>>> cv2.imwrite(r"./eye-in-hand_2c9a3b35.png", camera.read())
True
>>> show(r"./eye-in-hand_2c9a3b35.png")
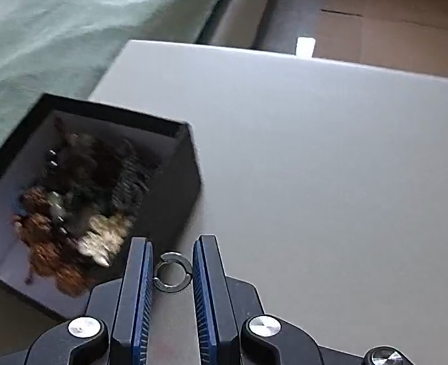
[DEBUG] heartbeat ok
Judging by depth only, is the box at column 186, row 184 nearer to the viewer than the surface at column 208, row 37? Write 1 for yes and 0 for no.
1
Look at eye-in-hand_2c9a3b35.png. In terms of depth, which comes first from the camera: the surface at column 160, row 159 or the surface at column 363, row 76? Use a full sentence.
Of the surface at column 160, row 159 and the surface at column 363, row 76, the one in front from the camera's view is the surface at column 160, row 159.
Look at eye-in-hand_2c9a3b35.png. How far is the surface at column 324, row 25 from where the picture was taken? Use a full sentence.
Seen from the camera, the surface at column 324, row 25 lies at a depth of 104.6 cm.
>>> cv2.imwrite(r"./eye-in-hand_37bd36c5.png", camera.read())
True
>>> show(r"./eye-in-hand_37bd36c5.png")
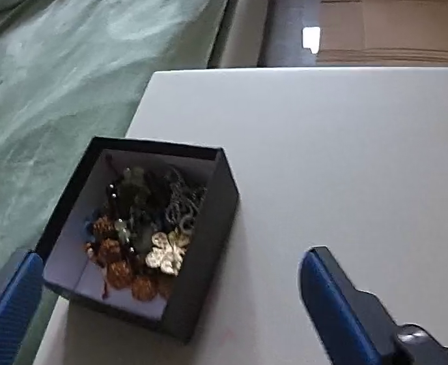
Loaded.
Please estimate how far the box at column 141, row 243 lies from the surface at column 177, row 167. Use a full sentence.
Between the box at column 141, row 243 and the surface at column 177, row 167, the distance is 5.8 cm.
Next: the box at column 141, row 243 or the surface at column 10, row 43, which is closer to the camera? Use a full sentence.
In this photo, of the box at column 141, row 243 and the surface at column 10, row 43, the one closer to the camera is the box at column 141, row 243.
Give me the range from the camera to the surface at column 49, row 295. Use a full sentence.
Looking through the camera, the surface at column 49, row 295 is about 29.4 cm away.
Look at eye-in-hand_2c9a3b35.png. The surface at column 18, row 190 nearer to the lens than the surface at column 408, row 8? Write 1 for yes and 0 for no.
1
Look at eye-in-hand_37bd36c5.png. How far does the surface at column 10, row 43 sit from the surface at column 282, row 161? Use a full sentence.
From the surface at column 282, row 161 to the surface at column 10, row 43 it is 49.6 cm.
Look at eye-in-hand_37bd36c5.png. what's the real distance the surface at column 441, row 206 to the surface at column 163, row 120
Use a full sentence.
Measured point to point, the surface at column 441, row 206 and the surface at column 163, row 120 are 24.7 cm apart.
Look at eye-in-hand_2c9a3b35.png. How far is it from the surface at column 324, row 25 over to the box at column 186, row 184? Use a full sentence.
The direct distance between the surface at column 324, row 25 and the box at column 186, row 184 works out to 98.1 cm.
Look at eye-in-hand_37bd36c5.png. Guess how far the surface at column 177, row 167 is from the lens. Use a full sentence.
The estimated depth of the surface at column 177, row 167 from the camera is 27.7 cm.
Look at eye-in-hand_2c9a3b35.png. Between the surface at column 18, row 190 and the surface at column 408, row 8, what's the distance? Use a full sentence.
The surface at column 18, row 190 and the surface at column 408, row 8 sit about 121.3 cm from each other.
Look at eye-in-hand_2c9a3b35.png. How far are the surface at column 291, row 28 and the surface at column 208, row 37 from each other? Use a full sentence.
The surface at column 208, row 37 lies at a distance from the surface at column 291, row 28 of about 53.1 cm.
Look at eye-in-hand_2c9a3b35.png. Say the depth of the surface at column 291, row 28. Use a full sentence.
From the lens, the surface at column 291, row 28 is about 105.0 cm away.
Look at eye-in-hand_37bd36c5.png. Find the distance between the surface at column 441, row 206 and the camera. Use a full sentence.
The estimated depth of the surface at column 441, row 206 from the camera is 25.1 cm.
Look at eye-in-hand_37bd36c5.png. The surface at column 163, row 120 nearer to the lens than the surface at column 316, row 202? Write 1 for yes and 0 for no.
0
